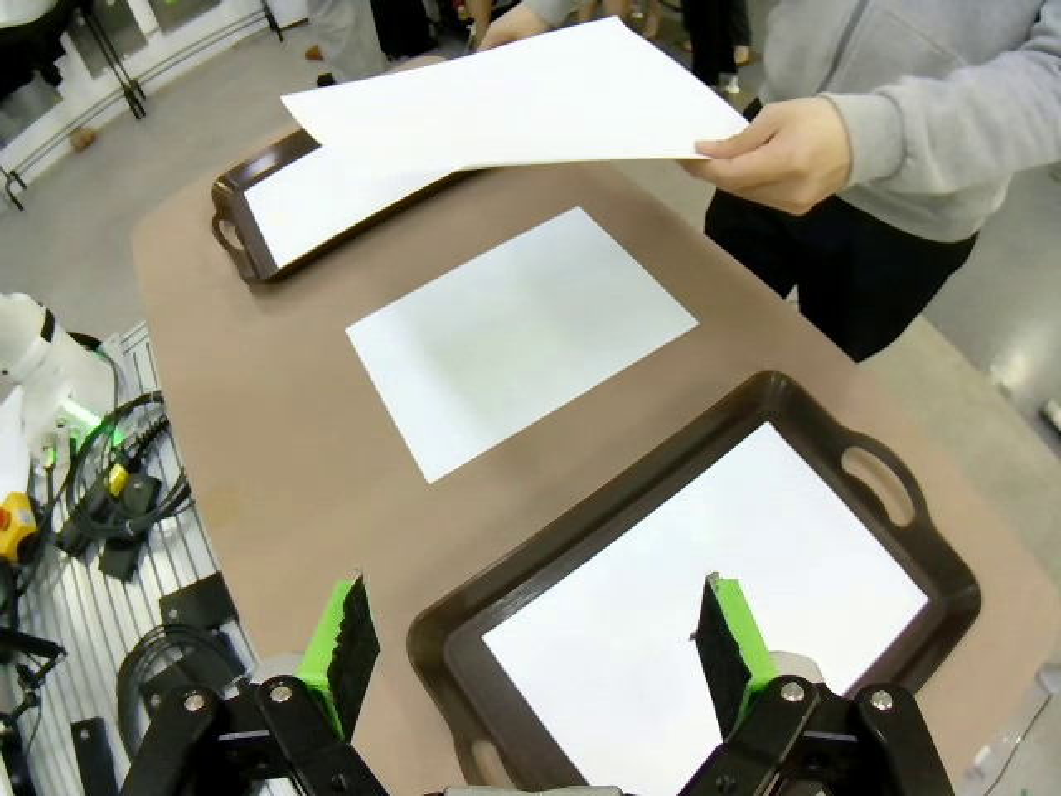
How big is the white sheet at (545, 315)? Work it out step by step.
True size ≈ 29.0 cm
Opposite edges: (387, 406), (636, 264)
Size in pixels = sqrt((636 - 387)^2 + (406 - 264)^2) = 287 px
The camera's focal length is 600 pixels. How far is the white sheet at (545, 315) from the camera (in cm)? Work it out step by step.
Depth = focal length * true size / size in pixels = 600 * 29.0 / 287 = 60.6 cm
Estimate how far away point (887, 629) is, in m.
0.392
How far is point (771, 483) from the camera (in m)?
0.465
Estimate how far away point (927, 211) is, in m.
0.539
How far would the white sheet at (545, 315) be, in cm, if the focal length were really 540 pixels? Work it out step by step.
Depth = focal length * true size / size in pixels = 540 * 29.0 / 287 = 54.6 cm
